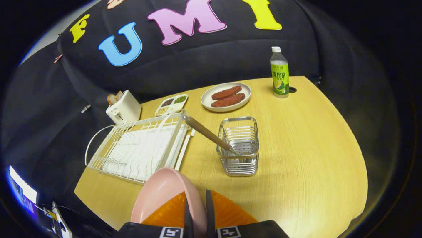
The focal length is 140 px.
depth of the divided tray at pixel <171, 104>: 24.1 inches
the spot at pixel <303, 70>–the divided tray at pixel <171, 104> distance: 31.6 inches
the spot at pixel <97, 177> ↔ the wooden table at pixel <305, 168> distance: 29.2 inches
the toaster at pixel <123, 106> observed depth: 21.3 inches
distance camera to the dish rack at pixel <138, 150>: 16.8 inches
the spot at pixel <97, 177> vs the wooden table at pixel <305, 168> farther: the spot at pixel <97, 177>
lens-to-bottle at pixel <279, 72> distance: 15.2 inches
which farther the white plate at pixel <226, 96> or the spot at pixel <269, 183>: the white plate at pixel <226, 96>
